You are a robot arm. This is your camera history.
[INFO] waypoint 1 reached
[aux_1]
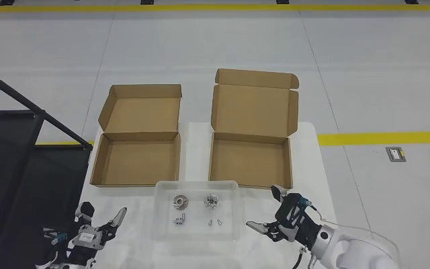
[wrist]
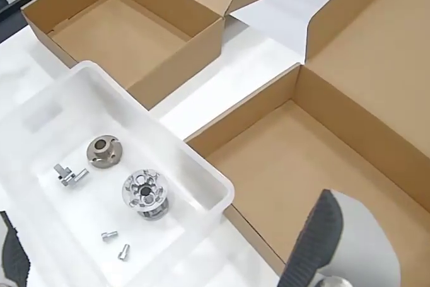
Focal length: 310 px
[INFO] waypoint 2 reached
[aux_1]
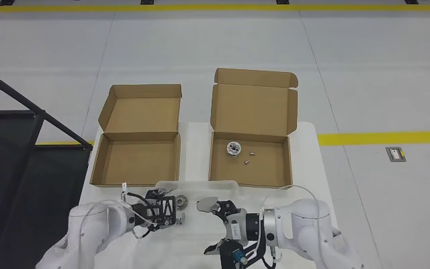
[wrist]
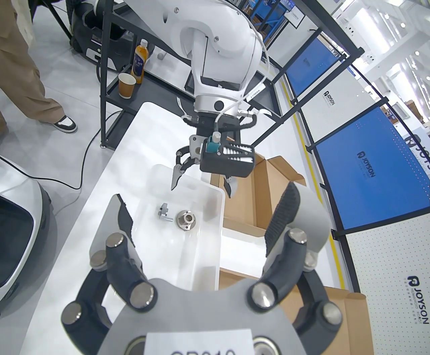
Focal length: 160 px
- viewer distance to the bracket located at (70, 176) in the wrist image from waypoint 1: 445 millimeters
